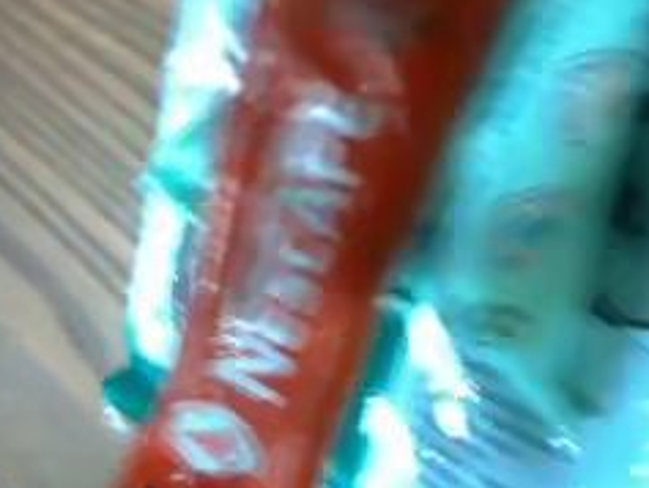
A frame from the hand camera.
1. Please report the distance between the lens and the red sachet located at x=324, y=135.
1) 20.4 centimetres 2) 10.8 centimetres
2
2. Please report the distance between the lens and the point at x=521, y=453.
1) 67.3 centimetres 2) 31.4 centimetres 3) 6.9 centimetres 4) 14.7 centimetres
4
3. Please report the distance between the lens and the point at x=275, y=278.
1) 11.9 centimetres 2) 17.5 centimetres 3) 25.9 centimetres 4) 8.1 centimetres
1
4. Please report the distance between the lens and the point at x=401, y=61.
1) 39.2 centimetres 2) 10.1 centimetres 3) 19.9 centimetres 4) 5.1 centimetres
2
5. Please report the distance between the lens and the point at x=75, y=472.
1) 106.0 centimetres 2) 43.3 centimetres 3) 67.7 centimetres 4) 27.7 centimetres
4
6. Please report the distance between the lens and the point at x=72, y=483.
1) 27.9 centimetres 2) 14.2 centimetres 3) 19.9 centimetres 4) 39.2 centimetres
1
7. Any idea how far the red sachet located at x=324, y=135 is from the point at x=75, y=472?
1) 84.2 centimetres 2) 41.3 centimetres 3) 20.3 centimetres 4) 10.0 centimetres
3
